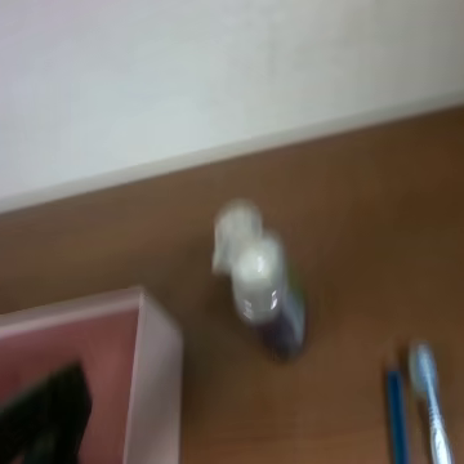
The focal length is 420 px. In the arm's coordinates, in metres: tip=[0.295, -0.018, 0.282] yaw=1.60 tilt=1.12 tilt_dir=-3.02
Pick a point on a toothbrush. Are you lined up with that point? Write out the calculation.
Toothbrush: pixel (428, 400)
Where the gripper would land if lowered straight down: below the image
Offset right in the image ≈ 0.061 m
Offset up in the image ≈ 0.077 m
Image right, in the arm's axes = (cos(yaw), sin(yaw)) = (cos(1.60), sin(1.60)) = (-0.029, 1.000)
Image up, in the arm's axes = (-sin(yaw), cos(yaw)) = (-1.000, -0.029)
Move = offset right × image right + offset up × image up = 0.061 × (-0.029, 1.000) + 0.077 × (-1.000, -0.029) = (-0.079, 0.059) m
New position = tip + move = (0.295, -0.018) + (-0.079, 0.059) = (0.216, 0.041) m
Distance to move = √((-0.079)² + 0.059²) = 0.099 m
Lined up (within 0.02 m)? 0.099 ≥ 0.02, so no
